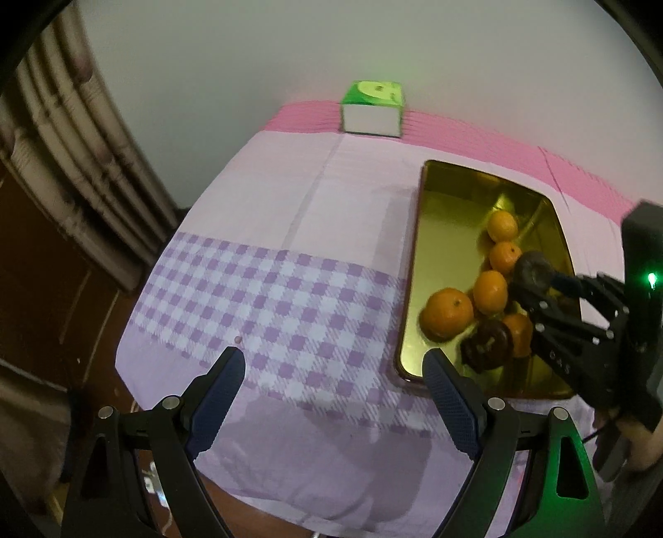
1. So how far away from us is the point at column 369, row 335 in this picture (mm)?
210
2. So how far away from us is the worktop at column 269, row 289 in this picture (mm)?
238
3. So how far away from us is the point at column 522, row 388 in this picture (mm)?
169
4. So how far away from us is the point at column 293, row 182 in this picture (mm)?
313
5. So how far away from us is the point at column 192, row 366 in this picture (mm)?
206
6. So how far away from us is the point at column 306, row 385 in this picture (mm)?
194
